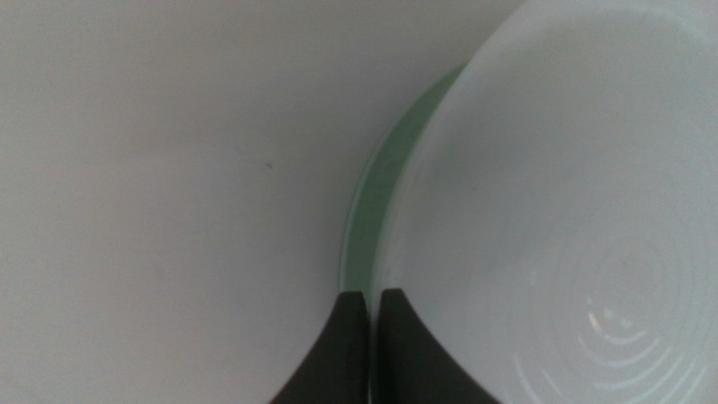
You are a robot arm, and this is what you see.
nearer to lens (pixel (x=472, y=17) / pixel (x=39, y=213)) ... Pixel (x=39, y=213)
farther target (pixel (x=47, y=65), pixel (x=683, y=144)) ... Pixel (x=47, y=65)
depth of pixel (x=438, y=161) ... 12.4 cm
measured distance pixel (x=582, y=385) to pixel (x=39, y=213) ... 17.0 cm
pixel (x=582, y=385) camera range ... 13.8 cm
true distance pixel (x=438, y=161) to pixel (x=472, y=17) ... 11.9 cm
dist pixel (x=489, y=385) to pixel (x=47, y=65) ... 16.7 cm
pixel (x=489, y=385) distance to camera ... 13.3 cm
